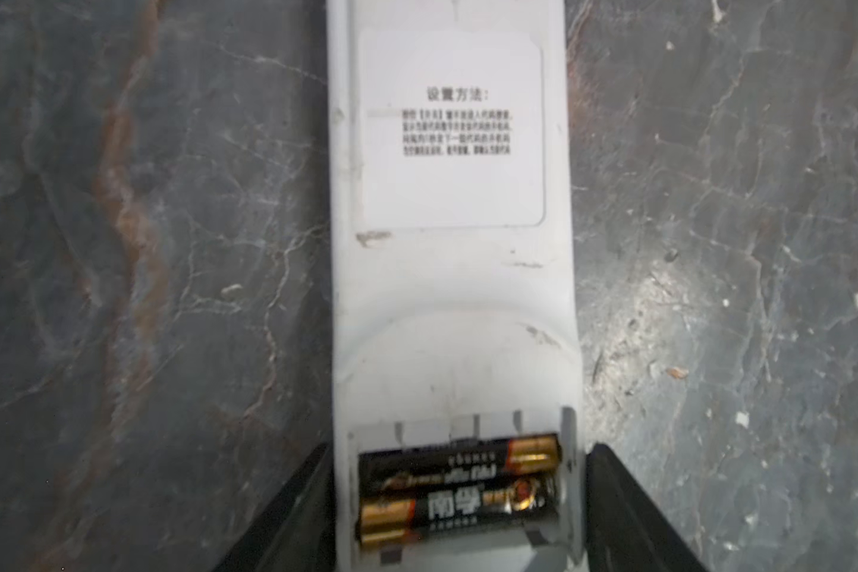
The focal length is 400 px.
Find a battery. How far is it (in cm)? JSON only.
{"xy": [474, 461], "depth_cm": 8.7}
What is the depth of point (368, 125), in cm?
8.9
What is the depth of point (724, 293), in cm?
12.4
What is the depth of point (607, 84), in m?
0.119
